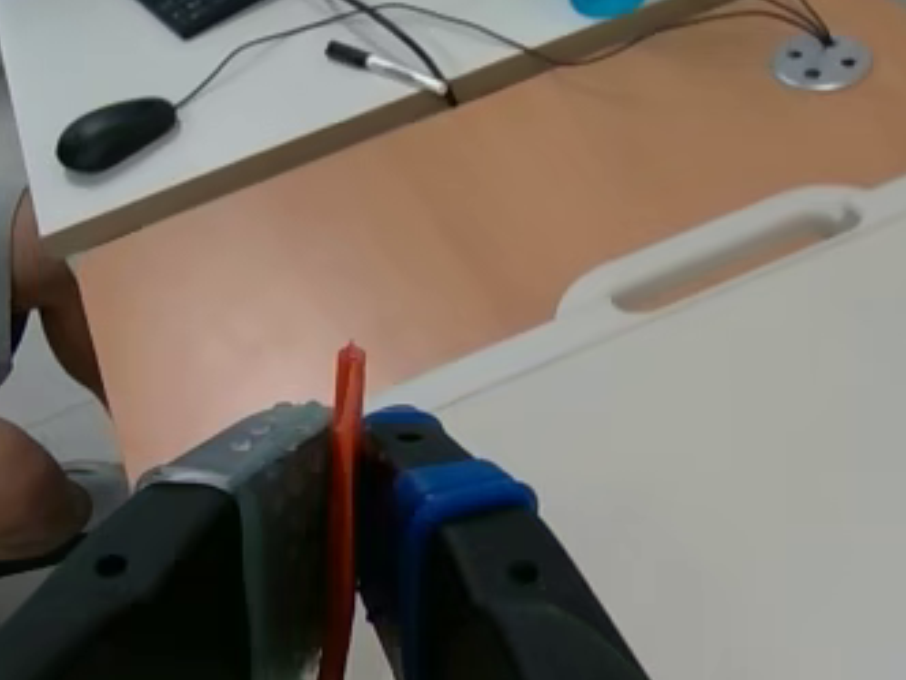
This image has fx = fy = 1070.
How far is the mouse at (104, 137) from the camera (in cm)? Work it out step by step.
Physical size: about 10.3 cm
Edges: (61, 163), (167, 101)
Size in the image = sqrt((167 - 61)^2 + (163 - 101)^2) = 123 px
Depth = focal length * physical size / size in the image = 1070 * 10.3 / 123 = 89.6 cm
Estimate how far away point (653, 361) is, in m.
0.38
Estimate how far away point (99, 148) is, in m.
0.87
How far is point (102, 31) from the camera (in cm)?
103.3
